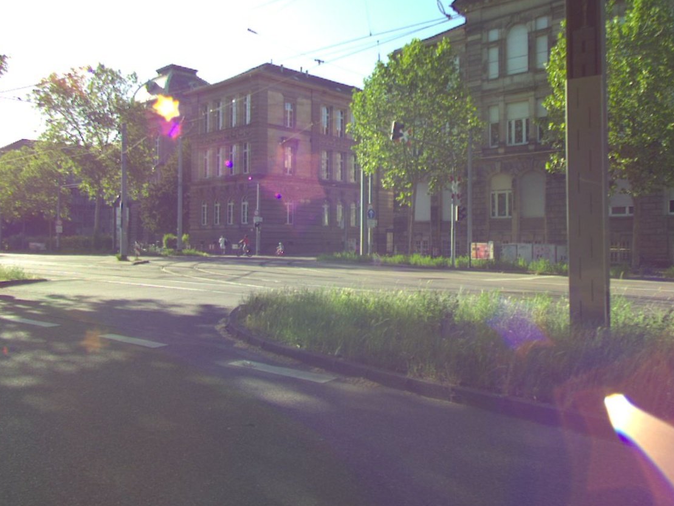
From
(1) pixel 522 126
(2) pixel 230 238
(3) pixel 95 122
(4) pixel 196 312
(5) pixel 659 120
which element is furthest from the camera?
(2) pixel 230 238

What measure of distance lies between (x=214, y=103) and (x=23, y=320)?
5225 cm

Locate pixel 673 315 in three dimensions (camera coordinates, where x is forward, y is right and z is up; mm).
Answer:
(6684, 3644, -650)

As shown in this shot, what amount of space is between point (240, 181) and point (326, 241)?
11291 millimetres

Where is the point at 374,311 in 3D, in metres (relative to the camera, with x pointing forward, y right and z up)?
(9.54, 0.57, -0.89)

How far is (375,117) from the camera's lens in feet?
111

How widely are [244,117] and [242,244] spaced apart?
49.6 feet

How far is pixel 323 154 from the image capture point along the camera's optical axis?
206 feet

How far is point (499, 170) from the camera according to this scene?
3871cm

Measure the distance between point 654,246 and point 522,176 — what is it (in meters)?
8.43

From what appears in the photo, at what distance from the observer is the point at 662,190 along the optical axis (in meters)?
27.4

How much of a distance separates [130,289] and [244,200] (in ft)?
136

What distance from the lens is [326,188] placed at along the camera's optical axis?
62.5 meters

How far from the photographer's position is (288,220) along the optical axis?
58775 millimetres

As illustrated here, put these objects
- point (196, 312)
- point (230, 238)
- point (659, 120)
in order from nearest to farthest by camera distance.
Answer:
point (196, 312) → point (659, 120) → point (230, 238)

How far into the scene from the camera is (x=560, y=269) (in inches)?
1098

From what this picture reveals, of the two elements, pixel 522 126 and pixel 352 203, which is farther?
pixel 352 203

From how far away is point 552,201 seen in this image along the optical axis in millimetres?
36538

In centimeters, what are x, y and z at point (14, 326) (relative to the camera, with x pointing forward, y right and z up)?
(996, -531, -118)

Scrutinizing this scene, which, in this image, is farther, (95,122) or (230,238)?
(230,238)

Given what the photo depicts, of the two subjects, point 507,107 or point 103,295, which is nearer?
point 103,295

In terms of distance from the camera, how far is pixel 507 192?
3888cm

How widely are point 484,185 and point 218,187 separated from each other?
29247mm
